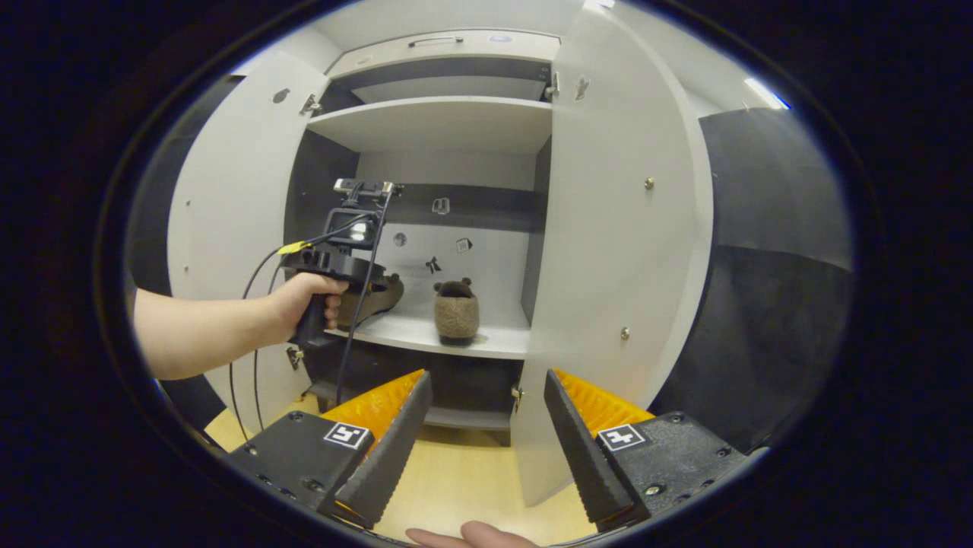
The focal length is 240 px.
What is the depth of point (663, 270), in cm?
10.4
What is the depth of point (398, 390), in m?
0.117
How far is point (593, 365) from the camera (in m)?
0.167
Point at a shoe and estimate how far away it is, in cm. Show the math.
Position in the image: (457, 305)
Edges: (435, 313), (478, 310)
Span in pixels = sqrt((478 - 435)**2 + (313 - 310)**2) = 43 px
Actual span ~ 6.7 cm
Distance = focal length * actual span / span in pixels = 240 * 6.7 / 43 = 37.4 cm
